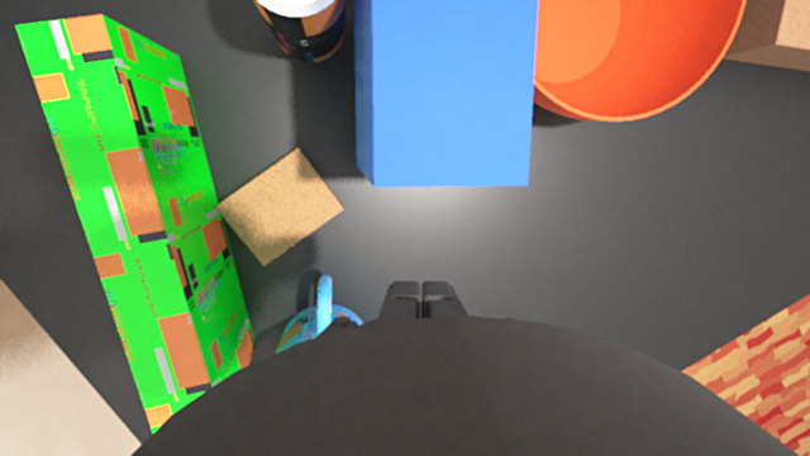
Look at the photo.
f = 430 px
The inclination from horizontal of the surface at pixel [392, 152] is 0°.
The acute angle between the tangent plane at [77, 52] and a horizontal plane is 0°.
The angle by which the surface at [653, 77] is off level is 70°.
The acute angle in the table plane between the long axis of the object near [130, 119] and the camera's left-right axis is 80°.
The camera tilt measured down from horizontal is 76°.
